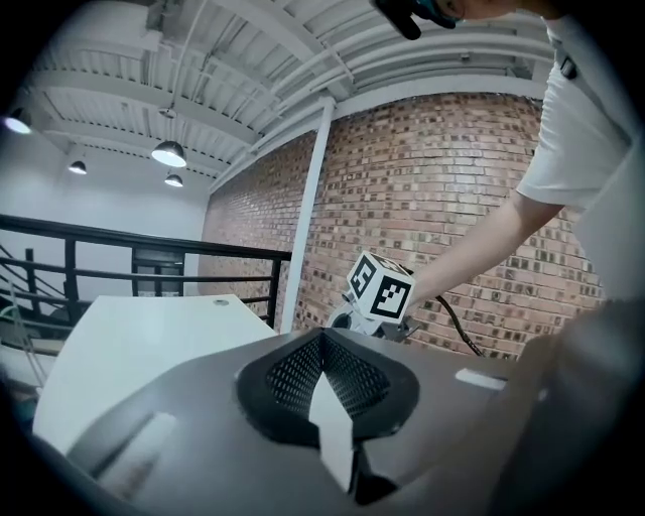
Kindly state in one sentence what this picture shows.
The picture shows a wide-angle view past a dark gripper, with a person reaching toward a device marked with black-and-white square patterns in a room with a brick wall.
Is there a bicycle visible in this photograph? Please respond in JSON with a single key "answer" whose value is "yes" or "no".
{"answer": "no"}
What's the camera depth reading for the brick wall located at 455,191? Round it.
Its depth is about 2ft.
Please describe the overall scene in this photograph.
The photograph shows an indoor space with a brick wall, a white ceiling with exposed beams and pipes, and several hanging lamps. A person in a white short-sleeved shirt extends an arm toward a device bearing a white block with black-and-white square markers. A pale tabletop and a dark metal railing are visible on the left, while a dark, textured gripper occupies the foreground.
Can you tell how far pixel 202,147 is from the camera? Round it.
Roughly 9ft.
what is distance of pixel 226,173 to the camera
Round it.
The camera is 10ft from pixel 226,173.
